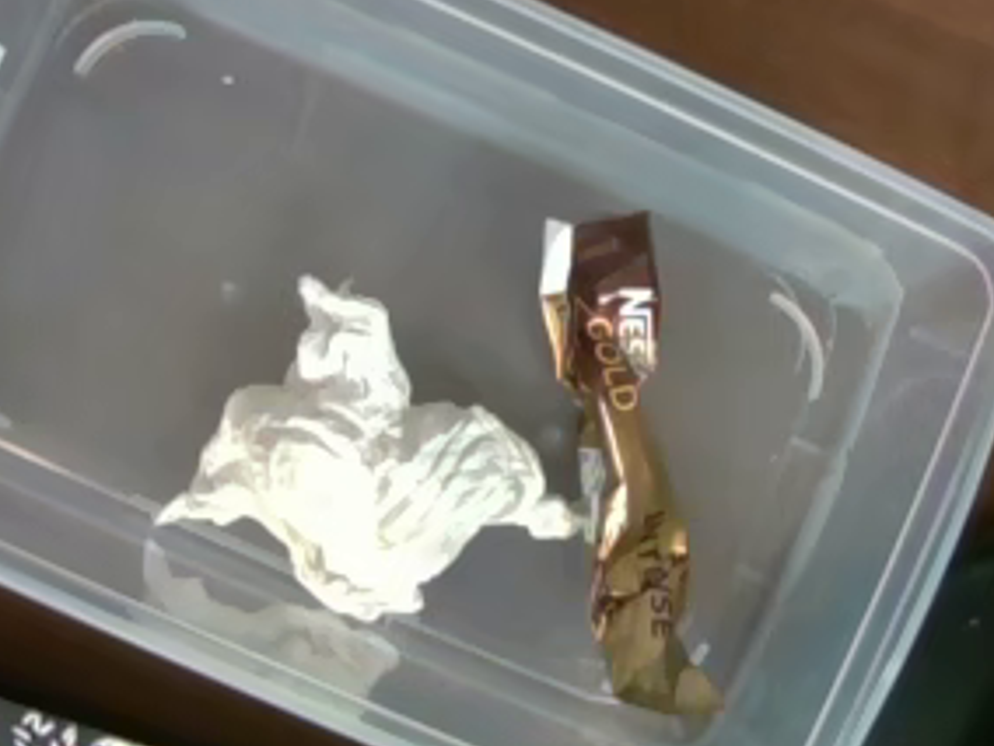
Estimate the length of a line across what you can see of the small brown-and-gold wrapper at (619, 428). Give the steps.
Physical span ≈ 15.2 cm
Edges: (589, 223), (661, 708)
Span in the image = √((661 - 589)² + (708 - 223)²) = 490 px
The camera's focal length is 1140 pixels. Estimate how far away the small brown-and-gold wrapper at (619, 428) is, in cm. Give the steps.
Depth = focal length × physical span / span in the image = 1140 × 15.2 / 490 = 35.4 cm
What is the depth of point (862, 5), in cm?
39.4
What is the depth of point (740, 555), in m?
0.39
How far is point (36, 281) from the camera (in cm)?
38.1
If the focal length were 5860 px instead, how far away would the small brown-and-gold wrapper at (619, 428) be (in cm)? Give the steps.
Depth = focal length × physical span / span in the image = 5860 × 15.2 / 490 = 181.8 cm
